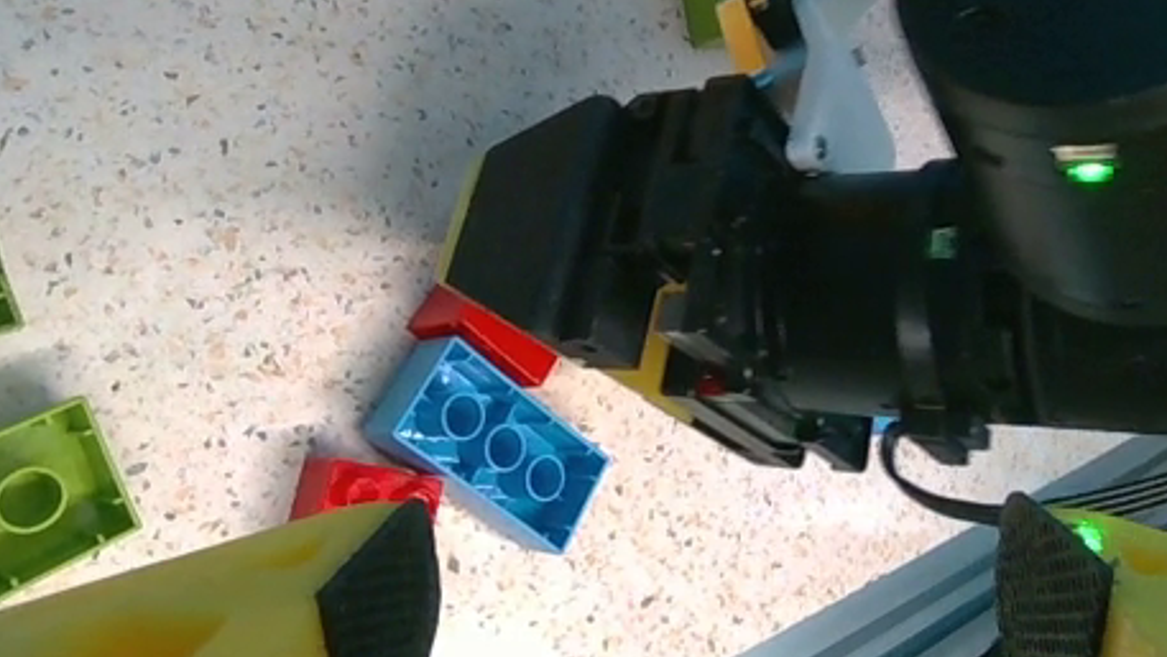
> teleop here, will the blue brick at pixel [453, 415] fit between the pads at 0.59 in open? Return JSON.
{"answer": false}
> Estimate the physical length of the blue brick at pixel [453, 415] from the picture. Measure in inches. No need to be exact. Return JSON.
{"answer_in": 3}
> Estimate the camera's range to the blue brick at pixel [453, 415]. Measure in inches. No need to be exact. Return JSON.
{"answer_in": 11}
